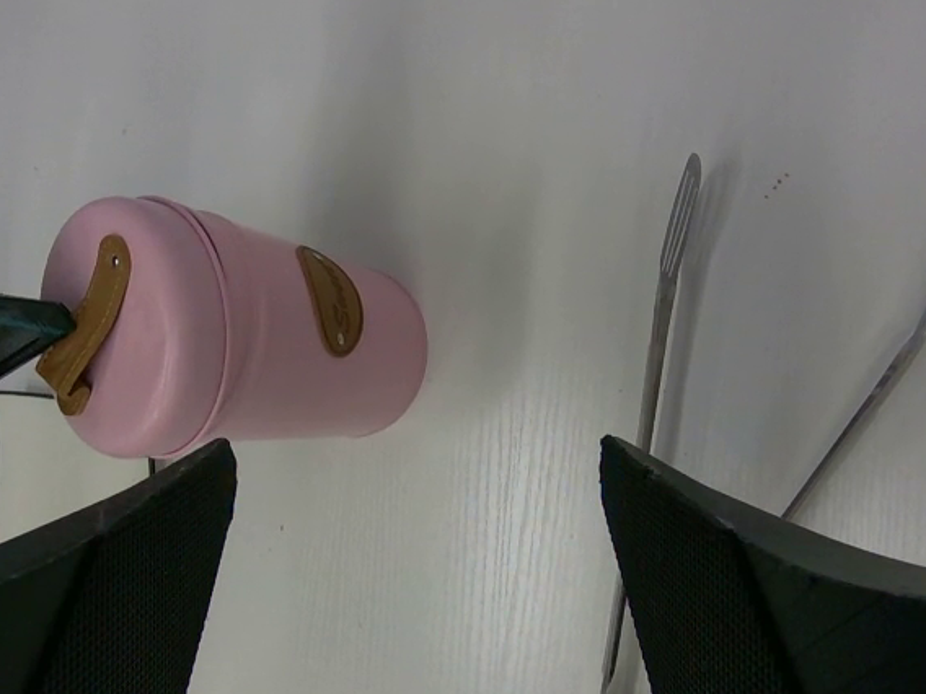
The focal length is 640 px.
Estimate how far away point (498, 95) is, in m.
0.361
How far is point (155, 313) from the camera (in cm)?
23.6
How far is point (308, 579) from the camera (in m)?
0.406
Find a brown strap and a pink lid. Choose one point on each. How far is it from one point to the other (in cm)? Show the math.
Brown strap: at (61, 367), depth ≈ 25.1 cm
Pink lid: at (155, 375), depth ≈ 23.7 cm
Gap in the image plane ≈ 4.4 cm
Depth gap = 25.1 - 23.7 = 1.4 cm
Total distance = √(gap in the image plane² + depth gap²) = √(4.4² + 1.4²) = 4.6 cm
